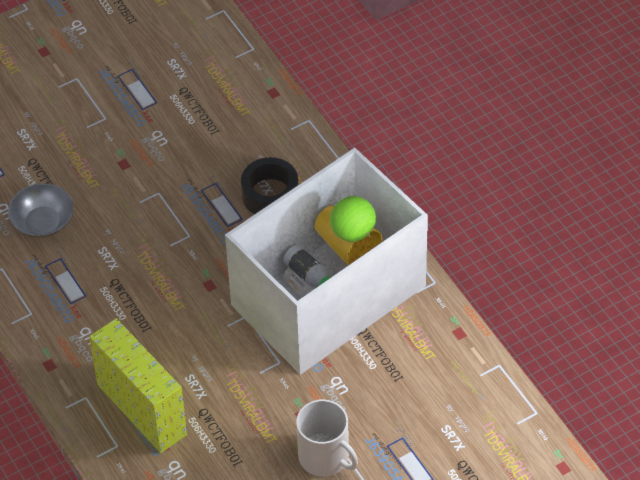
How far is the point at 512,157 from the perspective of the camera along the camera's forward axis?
18.886 ft

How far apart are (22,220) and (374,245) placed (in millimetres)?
678

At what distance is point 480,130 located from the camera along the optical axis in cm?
580.6

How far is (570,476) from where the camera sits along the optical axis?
4.303 m

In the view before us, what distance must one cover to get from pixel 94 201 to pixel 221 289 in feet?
1.055

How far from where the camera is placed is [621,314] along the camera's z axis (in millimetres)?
5490

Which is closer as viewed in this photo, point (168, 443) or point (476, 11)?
point (168, 443)

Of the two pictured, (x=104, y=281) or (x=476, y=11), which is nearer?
(x=104, y=281)

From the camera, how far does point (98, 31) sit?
4.928 meters

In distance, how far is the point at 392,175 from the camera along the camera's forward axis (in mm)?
5732

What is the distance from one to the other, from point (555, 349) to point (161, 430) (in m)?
1.397

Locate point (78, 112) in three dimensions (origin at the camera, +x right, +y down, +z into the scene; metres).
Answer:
(-0.471, -0.249, 4.806)

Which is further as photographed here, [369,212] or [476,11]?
[476,11]

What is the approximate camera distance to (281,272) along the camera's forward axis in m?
4.564

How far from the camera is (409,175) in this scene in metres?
5.731

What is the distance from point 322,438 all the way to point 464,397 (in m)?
0.268

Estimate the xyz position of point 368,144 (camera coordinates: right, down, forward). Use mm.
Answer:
(114, -224, 5788)
